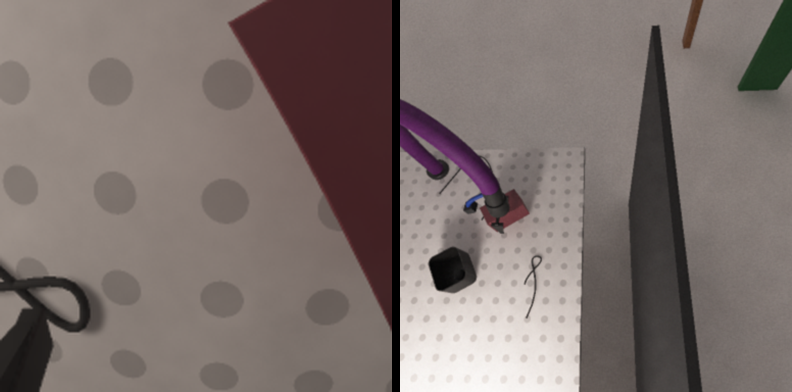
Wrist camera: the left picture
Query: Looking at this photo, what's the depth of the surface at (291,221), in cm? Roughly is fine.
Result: It's about 23 cm away.
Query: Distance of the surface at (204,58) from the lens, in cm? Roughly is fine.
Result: Somewhere near 21 cm.
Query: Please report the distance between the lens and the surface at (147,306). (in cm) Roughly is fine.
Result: Around 27 cm.
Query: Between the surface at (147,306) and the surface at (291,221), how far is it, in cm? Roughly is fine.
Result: It's about 10 cm.
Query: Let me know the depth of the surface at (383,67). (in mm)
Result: The camera is 108 mm from the surface at (383,67).
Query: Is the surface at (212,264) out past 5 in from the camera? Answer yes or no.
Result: Yes.
